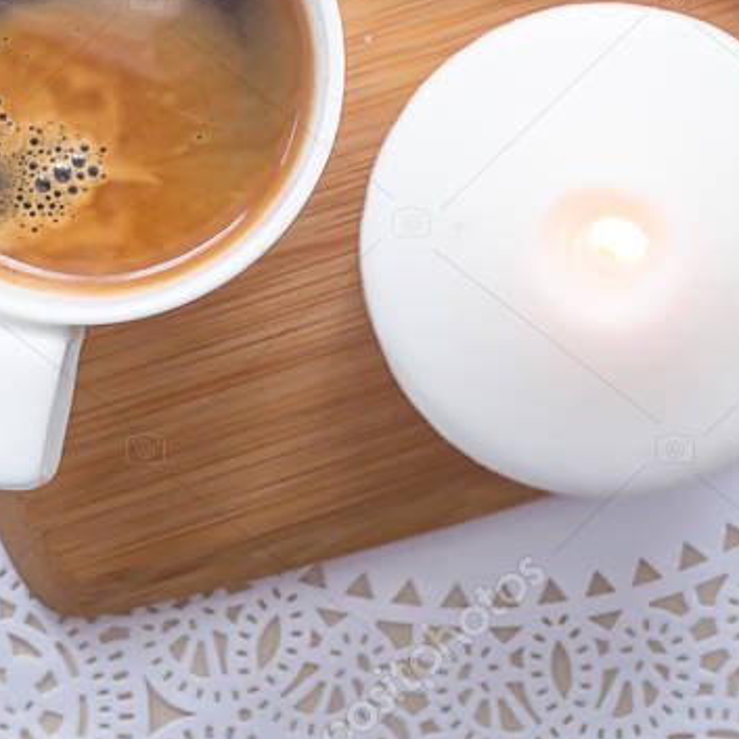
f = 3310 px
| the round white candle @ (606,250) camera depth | 0.477 m |
